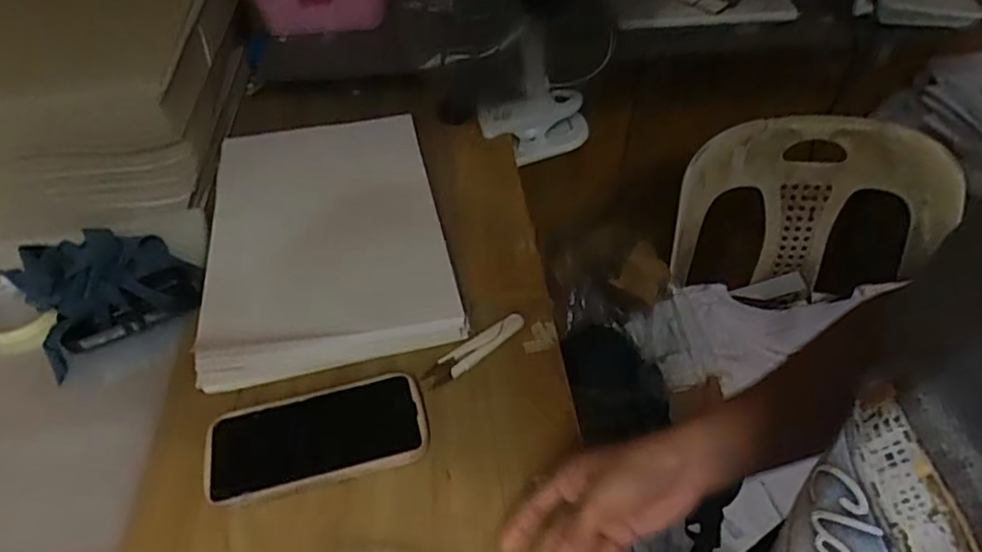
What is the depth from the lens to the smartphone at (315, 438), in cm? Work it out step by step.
Opposite edges: (205, 465), (424, 412)
Actual span across the line of sight ≈ 16.9 cm
Span in the image = √((424 − 205)² + (465 − 412)²) = 225 px
Focal length ≈ 660 px
Depth = focal length × actual span / span in the image = 660 × 16.9 / 225 = 49.6 cm
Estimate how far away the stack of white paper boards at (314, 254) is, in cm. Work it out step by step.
Opposite edges: (193, 349), (459, 291)
Actual span across the line of sight ≈ 27.0 cm
Span in the image = √((459 − 193)² + (349 − 291)²) = 272 px
Depth = focal length × actual span / span in the image = 660 × 27.0 / 272 = 65.5 cm
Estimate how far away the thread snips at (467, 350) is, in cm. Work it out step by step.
Opposite edges: (423, 382), (524, 318)
Actual span across the line of sight ≈ 10.0 cm
Span in the image = √((524 − 423)² + (382 − 318)²) = 120 px
Depth = focal length × actual span / span in the image = 660 × 10.0 / 120 = 55.0 cm
